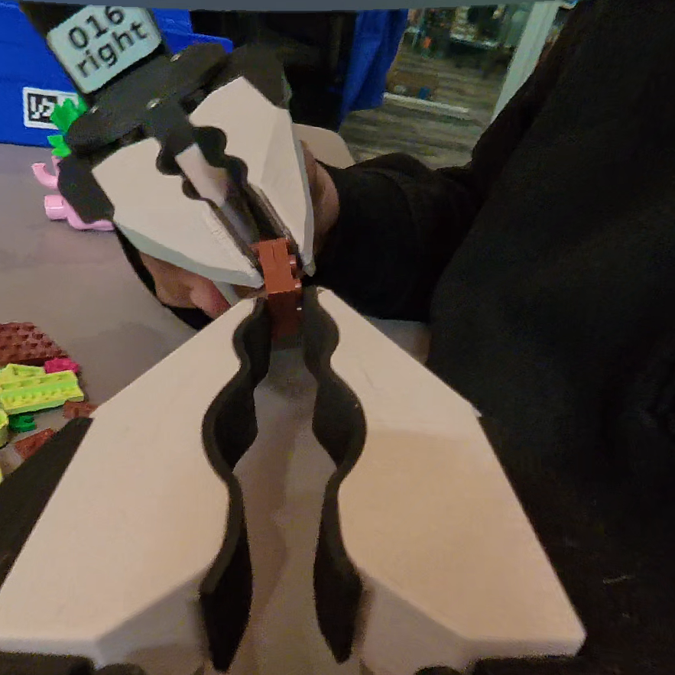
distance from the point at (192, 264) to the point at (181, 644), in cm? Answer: roughly 11.4 centimeters
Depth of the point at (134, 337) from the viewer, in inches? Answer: It's roughly 12.3 inches from the lens.
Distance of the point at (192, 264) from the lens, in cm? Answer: Depth: 16.4 centimeters.
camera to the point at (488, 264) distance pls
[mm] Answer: Somewhere near 291 millimeters.
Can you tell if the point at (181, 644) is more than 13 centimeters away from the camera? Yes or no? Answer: no
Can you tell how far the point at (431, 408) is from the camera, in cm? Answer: About 9.8 centimeters.
